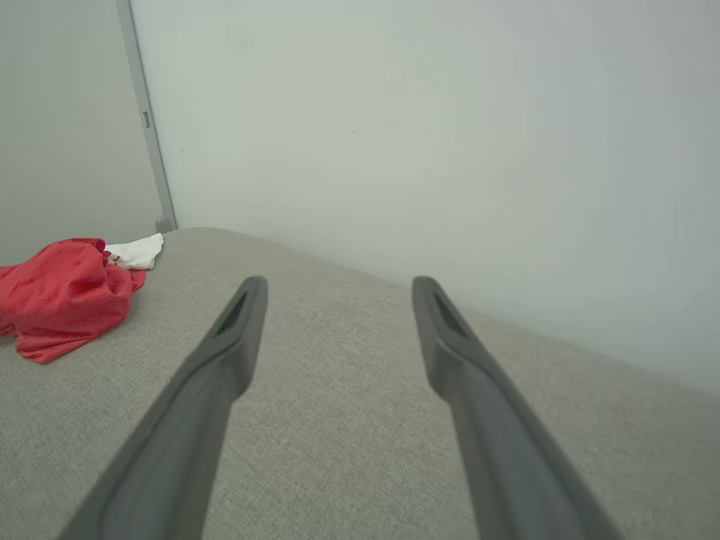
> What distance separates the point at (60, 167) from the camera? Reply in plain English.
Somewhere near 73.7 cm.
> I want to know how far the point at (480, 112) is from the point at (507, 342). Reply in plain English.
30.8 cm
> quick q: the point at (507, 342) farther from cam than the point at (480, 112)? True or false?
False
